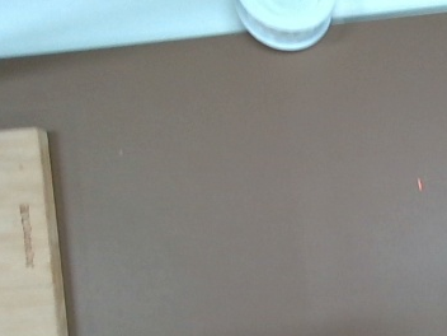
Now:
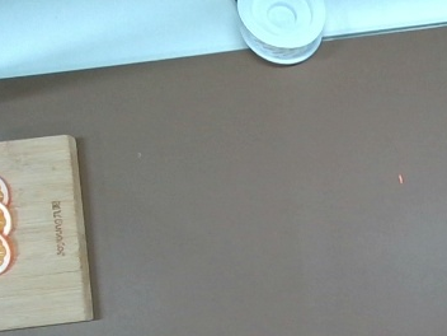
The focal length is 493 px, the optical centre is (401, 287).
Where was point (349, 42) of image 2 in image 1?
[362, 26]
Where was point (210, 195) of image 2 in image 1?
[201, 199]
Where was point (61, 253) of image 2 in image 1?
[30, 265]
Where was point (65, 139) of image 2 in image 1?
[34, 133]
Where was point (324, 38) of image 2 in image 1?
[334, 21]
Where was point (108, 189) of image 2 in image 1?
[85, 190]
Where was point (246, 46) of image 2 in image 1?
[244, 28]
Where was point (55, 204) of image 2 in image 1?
[23, 208]
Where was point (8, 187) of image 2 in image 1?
out of view
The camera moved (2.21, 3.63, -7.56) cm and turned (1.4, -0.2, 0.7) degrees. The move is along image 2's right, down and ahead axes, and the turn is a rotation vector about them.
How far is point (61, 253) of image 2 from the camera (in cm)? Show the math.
Match in image 1: (30, 265)
Lens distortion: too large to triangulate
Depth ≈ 61.8 cm
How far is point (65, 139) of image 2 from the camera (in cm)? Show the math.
Match in image 1: (34, 133)
Lens distortion: too large to triangulate
Depth ≈ 62.3 cm
